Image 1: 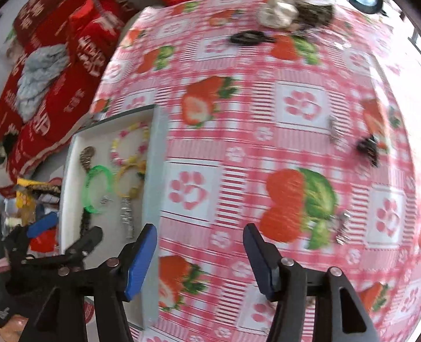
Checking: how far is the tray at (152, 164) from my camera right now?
19.2 centimeters

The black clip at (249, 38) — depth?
22.8 centimeters

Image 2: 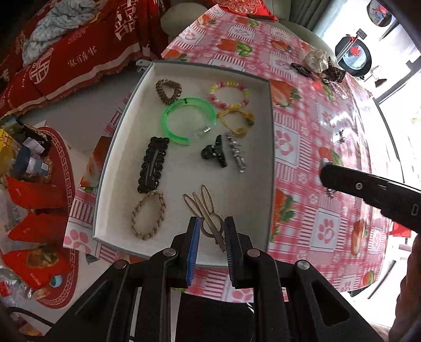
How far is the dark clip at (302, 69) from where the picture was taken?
30.6 centimeters

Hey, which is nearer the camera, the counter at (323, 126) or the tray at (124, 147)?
The tray

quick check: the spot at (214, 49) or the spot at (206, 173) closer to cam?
The spot at (206, 173)

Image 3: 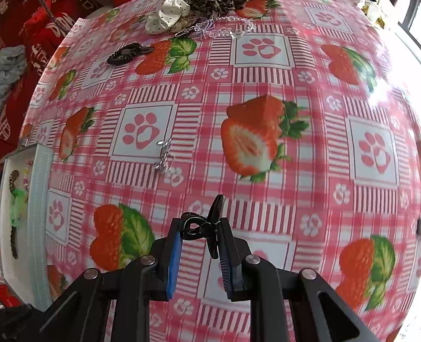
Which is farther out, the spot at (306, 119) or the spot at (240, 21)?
The spot at (240, 21)

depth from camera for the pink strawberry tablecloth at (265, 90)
17.6 centimeters

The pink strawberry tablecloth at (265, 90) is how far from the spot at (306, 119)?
5.2 centimeters

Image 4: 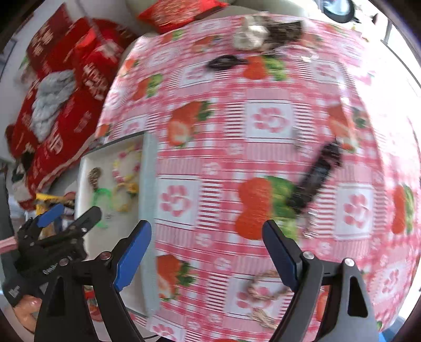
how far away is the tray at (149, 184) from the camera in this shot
22.2 centimeters

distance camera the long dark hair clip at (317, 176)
16.5 centimeters

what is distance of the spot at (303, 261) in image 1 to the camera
14.7 centimeters

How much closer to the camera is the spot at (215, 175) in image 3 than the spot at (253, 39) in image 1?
6.1 centimeters

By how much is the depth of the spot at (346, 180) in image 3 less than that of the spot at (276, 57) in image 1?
7.4 centimeters

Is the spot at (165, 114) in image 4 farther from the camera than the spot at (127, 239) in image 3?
Yes

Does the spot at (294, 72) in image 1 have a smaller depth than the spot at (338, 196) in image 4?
No

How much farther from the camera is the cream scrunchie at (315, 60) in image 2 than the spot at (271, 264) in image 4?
14.0 centimeters

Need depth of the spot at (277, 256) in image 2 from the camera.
20.5 centimeters

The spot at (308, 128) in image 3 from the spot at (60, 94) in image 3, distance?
42.0 centimeters

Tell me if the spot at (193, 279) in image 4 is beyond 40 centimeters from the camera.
No

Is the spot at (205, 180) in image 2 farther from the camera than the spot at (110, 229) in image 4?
No

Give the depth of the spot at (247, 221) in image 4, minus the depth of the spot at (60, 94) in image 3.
-7.8 centimeters

